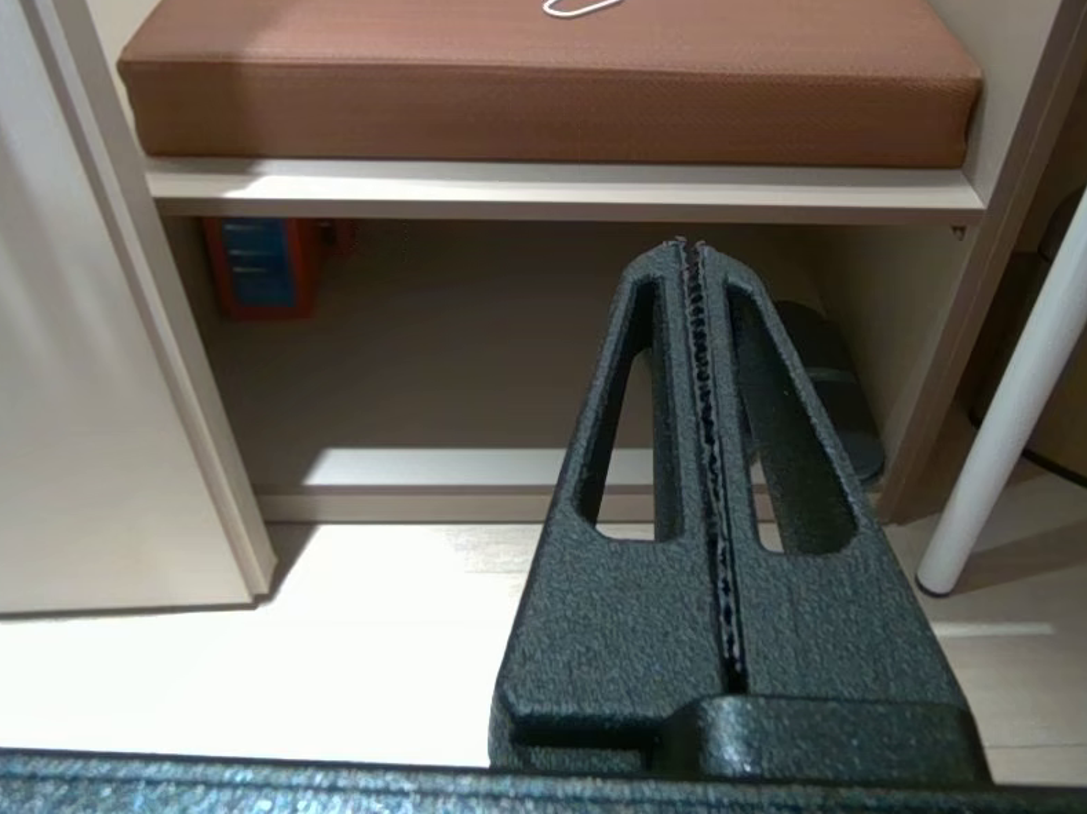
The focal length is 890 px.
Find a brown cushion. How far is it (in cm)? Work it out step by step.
Location: (543, 28)
Edges: (144, 22), (953, 34)
Span in pixels = √((953 − 144)² + (34 − 22)²) = 809 px
Real span ≈ 66.8 cm
Distance = focal length × real span ÷ span in pixels = 890 × 66.8 ÷ 809 = 73.5 cm
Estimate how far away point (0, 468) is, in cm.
73.0
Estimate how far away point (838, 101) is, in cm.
71.1
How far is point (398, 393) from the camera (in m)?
1.03
